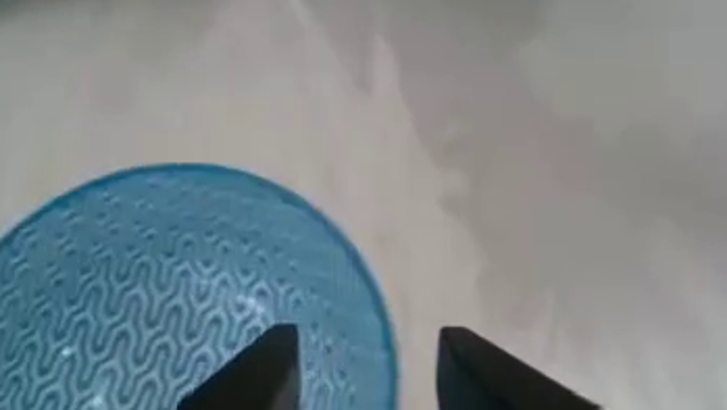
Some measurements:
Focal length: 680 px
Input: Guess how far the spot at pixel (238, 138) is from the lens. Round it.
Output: ~0.32 metres
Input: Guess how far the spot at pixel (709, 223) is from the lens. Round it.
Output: ~0.29 metres
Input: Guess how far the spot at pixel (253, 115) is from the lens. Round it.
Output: ~0.32 metres
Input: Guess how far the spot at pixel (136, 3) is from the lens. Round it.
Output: ~0.36 metres
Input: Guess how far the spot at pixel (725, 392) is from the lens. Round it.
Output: ~0.25 metres
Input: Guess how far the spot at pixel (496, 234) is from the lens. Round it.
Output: ~0.29 metres
